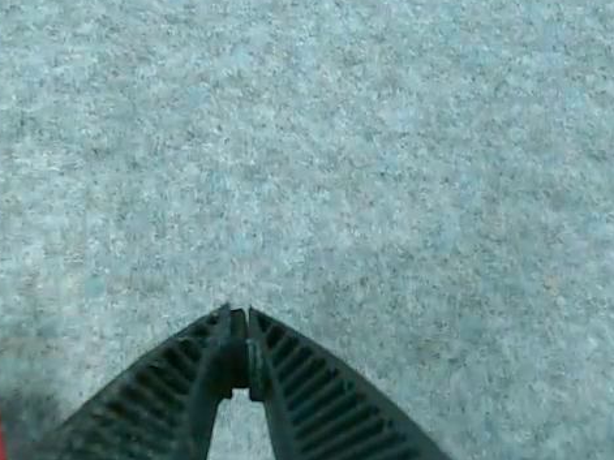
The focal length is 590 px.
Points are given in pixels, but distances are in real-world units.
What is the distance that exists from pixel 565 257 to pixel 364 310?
7.4 centimetres

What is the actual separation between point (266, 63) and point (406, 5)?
2.60 inches

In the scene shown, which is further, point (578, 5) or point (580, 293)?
point (578, 5)

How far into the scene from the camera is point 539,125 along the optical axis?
230 millimetres

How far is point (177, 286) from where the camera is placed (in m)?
0.195

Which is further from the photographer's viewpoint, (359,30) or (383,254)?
(359,30)

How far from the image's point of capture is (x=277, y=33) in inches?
9.45

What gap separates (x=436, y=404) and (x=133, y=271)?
0.106 m

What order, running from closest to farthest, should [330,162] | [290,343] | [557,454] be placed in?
1. [290,343]
2. [557,454]
3. [330,162]

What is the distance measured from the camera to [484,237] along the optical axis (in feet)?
0.692

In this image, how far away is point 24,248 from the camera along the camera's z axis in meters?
0.196

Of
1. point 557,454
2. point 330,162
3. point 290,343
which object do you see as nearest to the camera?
point 290,343

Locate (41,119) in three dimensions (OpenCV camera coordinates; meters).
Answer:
(-0.097, -0.041, 0.215)

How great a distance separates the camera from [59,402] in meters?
0.177

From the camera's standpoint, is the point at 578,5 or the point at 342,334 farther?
the point at 578,5

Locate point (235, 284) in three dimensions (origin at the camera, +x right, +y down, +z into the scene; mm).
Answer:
(-24, 18, 197)

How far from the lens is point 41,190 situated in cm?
20.4

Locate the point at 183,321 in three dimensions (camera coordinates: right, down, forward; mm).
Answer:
(-40, 30, 190)

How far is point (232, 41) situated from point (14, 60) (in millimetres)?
84

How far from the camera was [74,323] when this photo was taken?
0.187m

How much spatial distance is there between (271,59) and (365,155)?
5.5cm

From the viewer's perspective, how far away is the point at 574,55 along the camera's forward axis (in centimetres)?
24.1
